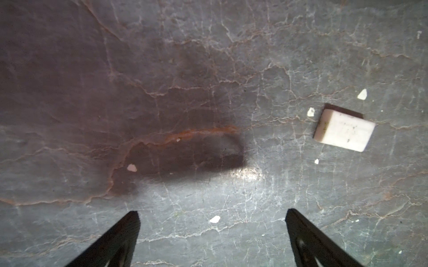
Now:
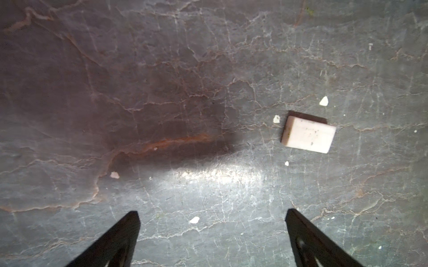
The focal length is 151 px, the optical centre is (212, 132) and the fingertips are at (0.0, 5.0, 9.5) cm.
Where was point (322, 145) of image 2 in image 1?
[358, 143]
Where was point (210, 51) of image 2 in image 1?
[246, 30]
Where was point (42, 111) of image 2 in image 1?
[52, 91]
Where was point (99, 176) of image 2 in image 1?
[114, 168]
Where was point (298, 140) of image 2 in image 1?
[334, 136]
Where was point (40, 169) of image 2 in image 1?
[48, 158]
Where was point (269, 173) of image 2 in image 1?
[298, 171]
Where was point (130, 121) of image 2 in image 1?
[152, 107]
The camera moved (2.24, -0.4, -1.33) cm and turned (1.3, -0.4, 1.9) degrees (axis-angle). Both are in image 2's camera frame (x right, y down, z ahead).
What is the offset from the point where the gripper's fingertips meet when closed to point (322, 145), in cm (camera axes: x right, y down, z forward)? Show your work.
Match in image 1: (358, 143)
Lens distortion: small
Corrected for the turn = (358, 143) rotated by (-1.3, 0.4, -1.9) degrees = (361, 142)
Parallax in x = 361 − 322 = 39 px
Pixels from centre = 361 − 212 = 149 px
Depth = (focal length × move right − pixels from centre × move ahead) ÷ parallax = (151 × 2.24 − 149 × (-1.33)) ÷ 39 = (338.24 − (-198.17)) ÷ 39 = 536.41 ÷ 39 = 13.8 cm
Right of the camera = (x − centre x) × depth ÷ focal length = (322 − 212) × 13.8 ÷ 151 = 10.1 cm
Down from the camera = (y − centre y) × depth ÷ focal length = (145 − 132) × 13.8 ÷ 151 = 1.2 cm
From the fingertips = (right, down, depth) − fingertips = (10.1, 1.2, 13.8) − (0.0, 5.0, 9.5) = (10.1, -3.8, 4.3) cm
Would closing now pinch that exact spot? no
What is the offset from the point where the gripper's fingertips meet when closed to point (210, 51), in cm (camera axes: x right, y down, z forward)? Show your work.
Match in image 1: (246, 30)
Lens distortion: small
Corrected for the turn = (246, 30) rotated by (-1.3, 0.4, -1.9) degrees = (243, 34)
Parallax in x = 243 − 210 = 33 px
Pixels from centre = 243 − 212 = 31 px
Depth = (focal length × move right − pixels from centre × move ahead) ÷ parallax = (151 × 2.24 − 31 × (-1.33)) ÷ 33 = (338.24 − (-41.23)) ÷ 33 = 379.47 ÷ 33 = 11.5 cm
Right of the camera ≈ -0.2 cm
Down from the camera ≈ -5.8 cm
From the fingertips = (right, down, depth) − fingertips = (-0.2, -5.8, 11.5) − (0.0, 5.0, 9.5) = (-0.2, -10.8, 2.0) cm
Would closing now pinch that exact spot? no
